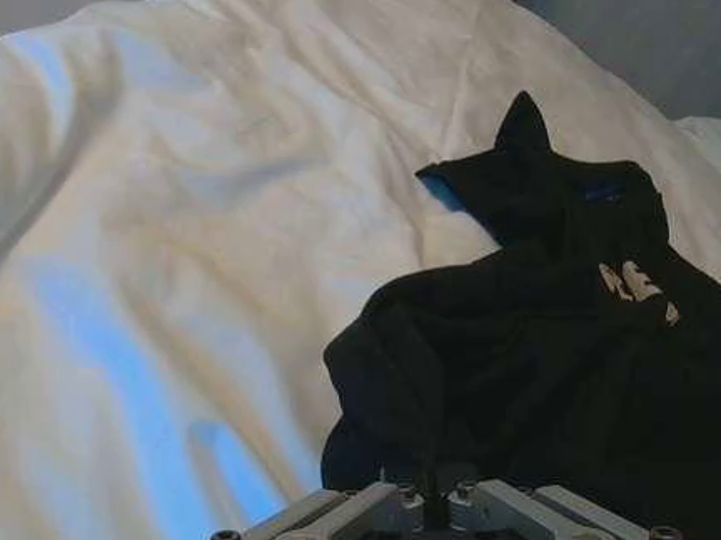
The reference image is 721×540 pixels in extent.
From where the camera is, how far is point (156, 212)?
364 mm

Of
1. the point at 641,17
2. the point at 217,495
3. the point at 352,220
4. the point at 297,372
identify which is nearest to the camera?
the point at 217,495

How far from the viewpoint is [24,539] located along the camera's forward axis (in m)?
0.219

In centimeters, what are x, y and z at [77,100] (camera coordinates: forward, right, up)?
(39.4, -16.2, 9.7)

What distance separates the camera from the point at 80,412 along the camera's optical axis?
25.9 cm

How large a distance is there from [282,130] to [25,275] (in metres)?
0.233

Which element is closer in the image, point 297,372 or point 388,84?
point 297,372

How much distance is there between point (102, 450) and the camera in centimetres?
25.1

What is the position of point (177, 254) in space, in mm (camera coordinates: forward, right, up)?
(344, -93, 8)

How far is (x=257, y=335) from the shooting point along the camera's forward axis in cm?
32.6

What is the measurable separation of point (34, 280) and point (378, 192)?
253 millimetres

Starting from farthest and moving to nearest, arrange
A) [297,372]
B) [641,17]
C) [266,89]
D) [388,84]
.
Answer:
[641,17]
[388,84]
[266,89]
[297,372]

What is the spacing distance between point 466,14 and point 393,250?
805 millimetres

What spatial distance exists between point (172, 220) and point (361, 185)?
0.527 feet

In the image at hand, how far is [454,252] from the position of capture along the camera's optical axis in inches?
18.83

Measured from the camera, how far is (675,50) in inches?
136.78

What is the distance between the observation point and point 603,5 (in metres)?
3.419

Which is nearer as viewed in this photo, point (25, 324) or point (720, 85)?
point (25, 324)

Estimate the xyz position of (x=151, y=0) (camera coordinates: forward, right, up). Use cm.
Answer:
(56.7, -17.1, 22.1)

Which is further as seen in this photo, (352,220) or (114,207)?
(352,220)

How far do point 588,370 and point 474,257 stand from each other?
124 mm

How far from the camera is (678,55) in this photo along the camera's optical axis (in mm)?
3480

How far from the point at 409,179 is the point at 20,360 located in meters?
0.333
